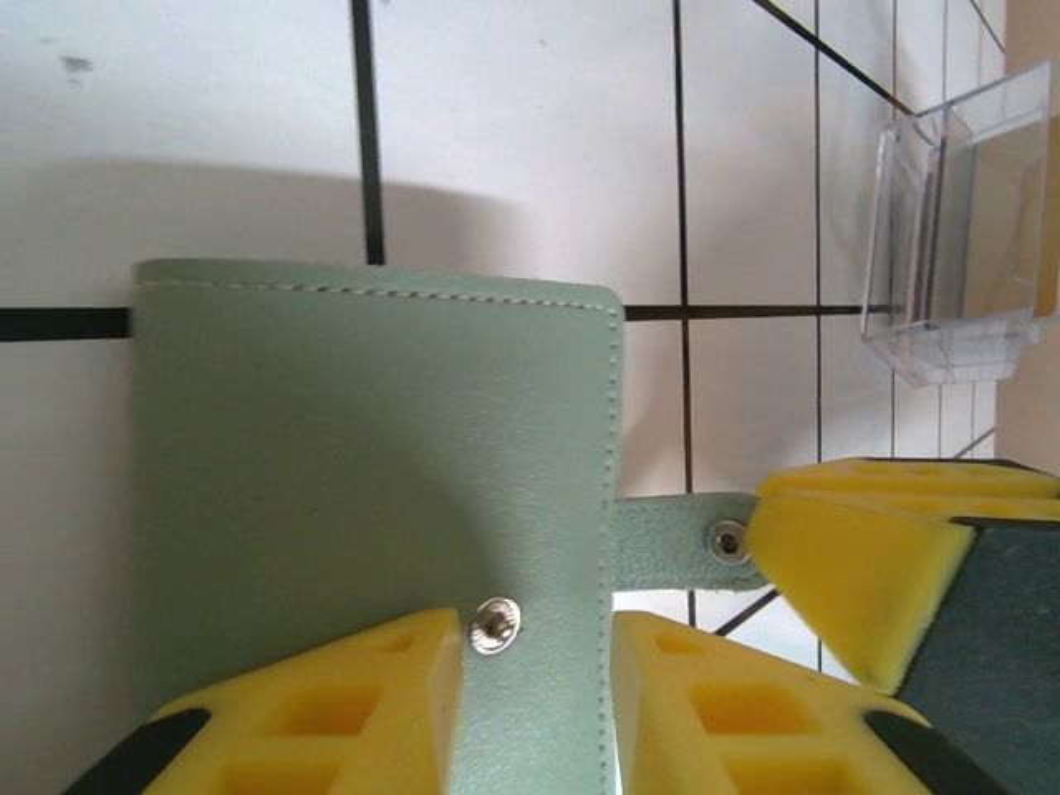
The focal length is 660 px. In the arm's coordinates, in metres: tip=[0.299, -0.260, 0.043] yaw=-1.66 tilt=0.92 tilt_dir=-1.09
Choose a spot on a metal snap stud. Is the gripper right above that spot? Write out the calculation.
Metal snap stud: pixel (494, 623)
Spot straight below the gripper: (503, 628)
Error right in the picture ≈ -0.001 m
Error up in the picture ≈ 0.001 m
Picture right, in the arm's axes = (cos(yaw), sin(yaw)) = (cos(-1.66), sin(-1.66)) = (-0.089, -0.996)
Picture up, in the arm's axes = (-sin(yaw), cos(yaw)) = (0.996, -0.089)
Move = error right × picture right + error up × picture up = -0.001 × (-0.089, -0.996) + 0.001 × (0.996, -0.089) = (0.001, 0.001) m
Goal = tip + move = (0.299, -0.260) + (0.001, 0.001) = (0.300, -0.259) m
Length of the move = √(0.001² + 0.001²) = 0.001 m
Lined up (within 0.02 m)? 0.001 < 0.02, so yes
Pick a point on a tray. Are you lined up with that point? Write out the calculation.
Tray: pixel (969, 216)
Spot straight below the gripper: (503, 628)
Error right in the picture ≈ 0.267 m
Error up in the picture ≈ 0.111 m
Picture right, in the arm's axes = (cos(yaw), sin(yaw)) = (cos(-1.66), sin(-1.66)) = (-0.089, -0.996)
Picture up, in the arm's axes = (-sin(yaw), cos(yaw)) = (0.996, -0.089)
Move = error right × picture right + error up × picture up = 0.267 × (-0.089, -0.996) + 0.111 × (0.996, -0.089) = (0.087, -0.276) m
Goal = tip + move = (0.299, -0.260) + (0.087, -0.276) = (0.386, -0.536) m
Length of the move = √(0.087² + (-0.276)²) = 0.289 m
Lined up (within 0.02 m)? 0.289 ≥ 0.02, so no
